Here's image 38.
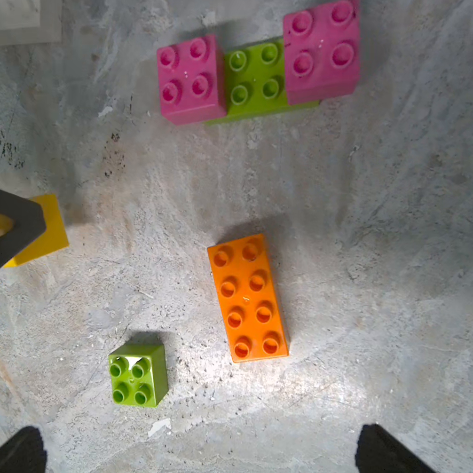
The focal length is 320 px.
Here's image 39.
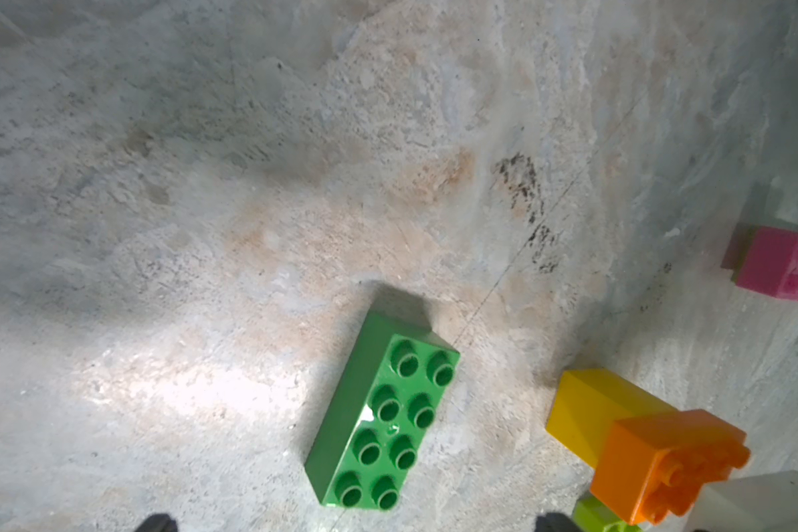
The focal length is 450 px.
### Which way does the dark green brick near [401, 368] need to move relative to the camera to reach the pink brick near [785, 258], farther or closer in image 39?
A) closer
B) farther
B

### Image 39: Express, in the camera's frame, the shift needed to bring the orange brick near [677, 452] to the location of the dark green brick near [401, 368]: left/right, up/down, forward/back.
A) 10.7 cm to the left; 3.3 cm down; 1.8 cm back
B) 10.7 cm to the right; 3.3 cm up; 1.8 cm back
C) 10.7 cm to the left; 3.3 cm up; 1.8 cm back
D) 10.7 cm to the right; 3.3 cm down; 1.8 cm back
C

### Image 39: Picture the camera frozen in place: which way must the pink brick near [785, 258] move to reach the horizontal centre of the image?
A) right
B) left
B

